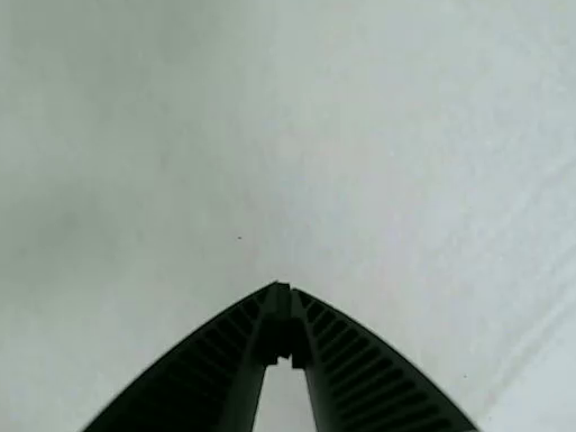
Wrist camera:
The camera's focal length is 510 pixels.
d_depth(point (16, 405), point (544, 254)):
4.2 cm
